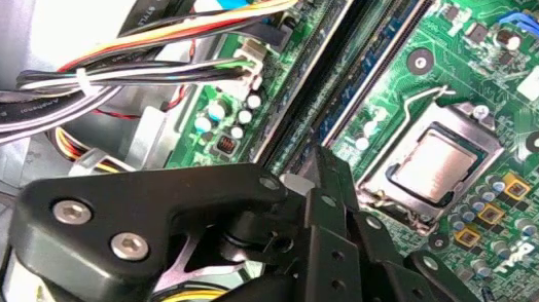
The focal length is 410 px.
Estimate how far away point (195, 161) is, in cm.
21.5
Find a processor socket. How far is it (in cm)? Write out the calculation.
Position in the image: (417, 178)
Edges: (386, 213), (470, 118)
Span in pixels = sqrt((470 - 386)**2 + (213 - 118)**2) = 127 px
Physical span ~ 6.5 cm
Depth = focal length * physical span / span in pixels = 410 * 6.5 / 127 = 21.0 cm
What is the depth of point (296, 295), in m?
0.08
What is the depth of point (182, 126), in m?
0.21
